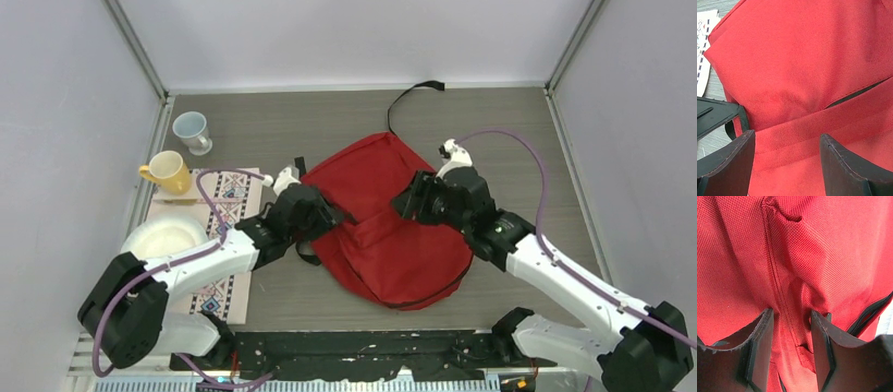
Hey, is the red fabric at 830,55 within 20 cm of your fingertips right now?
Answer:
Yes.
